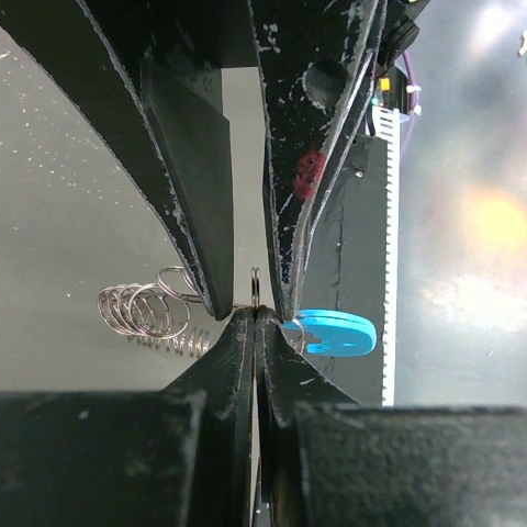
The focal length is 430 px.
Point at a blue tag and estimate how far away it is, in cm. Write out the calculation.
Location: (348, 335)
Edge pixels: (305, 333), (376, 333)
Span in pixels = 376 − 305 = 71 px
Real span ≈ 3.1 cm
Distance = focal length × real span ÷ span in pixels = 430 × 3.1 ÷ 71 = 18.8 cm
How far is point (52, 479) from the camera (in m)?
0.030
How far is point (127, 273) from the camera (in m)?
0.400
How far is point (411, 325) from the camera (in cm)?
45.4
